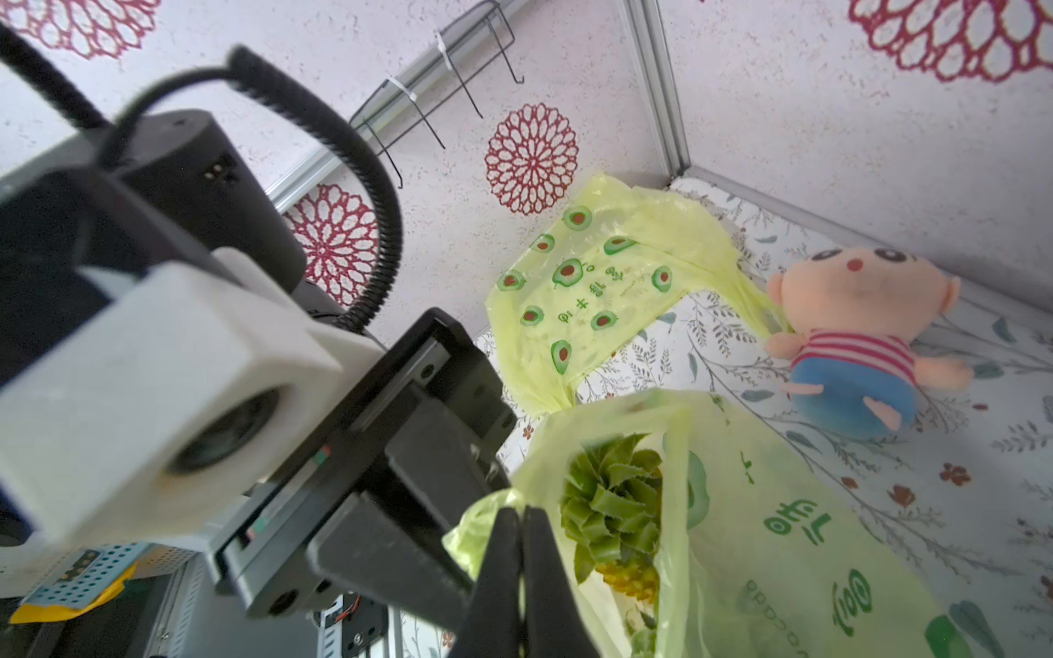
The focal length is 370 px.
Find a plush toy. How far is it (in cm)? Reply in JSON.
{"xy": [861, 300], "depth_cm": 32.4}
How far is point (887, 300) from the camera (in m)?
0.317
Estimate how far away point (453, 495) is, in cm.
10.5
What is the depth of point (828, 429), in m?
0.359
